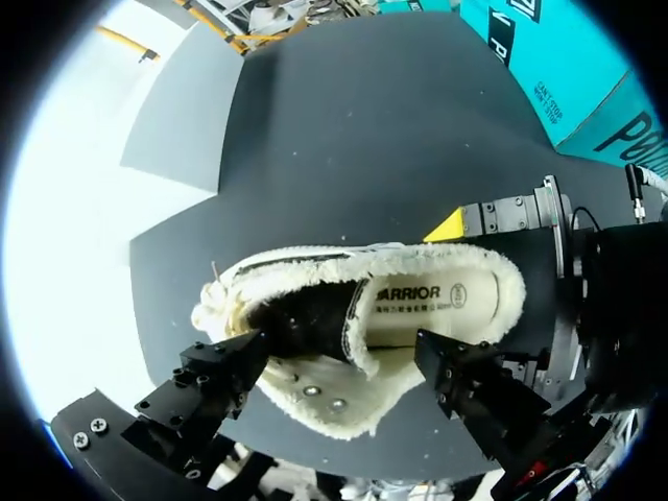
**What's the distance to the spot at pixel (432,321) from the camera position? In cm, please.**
I'd say 13.9 cm.

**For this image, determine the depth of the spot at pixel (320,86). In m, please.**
I'd say 0.202 m.

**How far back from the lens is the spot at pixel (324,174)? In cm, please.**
19.7 cm or so.

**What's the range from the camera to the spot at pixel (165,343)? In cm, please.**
The depth is 28.7 cm.

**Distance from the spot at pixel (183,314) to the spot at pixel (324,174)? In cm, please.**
It comes to 28.2 cm.

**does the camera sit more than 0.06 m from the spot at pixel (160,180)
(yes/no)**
Yes

